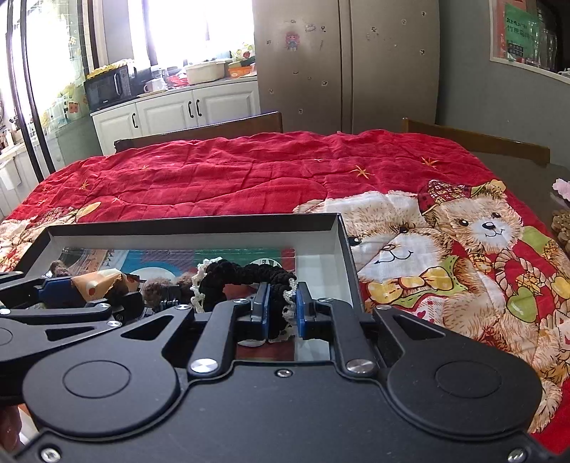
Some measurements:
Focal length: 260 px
the spot at pixel x=337, y=33 depth estimate: 96 cm
distance between the spot at pixel x=307, y=118 and the spot at pixel x=396, y=312: 126 cm
depth of the spot at pixel x=99, y=180: 39 cm
nearest pick (the spot at pixel x=123, y=34, the spot at pixel x=307, y=118): The spot at pixel x=307, y=118
d_depth(the spot at pixel x=480, y=313, the spot at pixel x=396, y=312): 7 cm
distance from camera to the spot at pixel x=129, y=179: 38 cm
the spot at pixel x=123, y=34 ↔ the spot at pixel x=99, y=180 distance: 209 cm
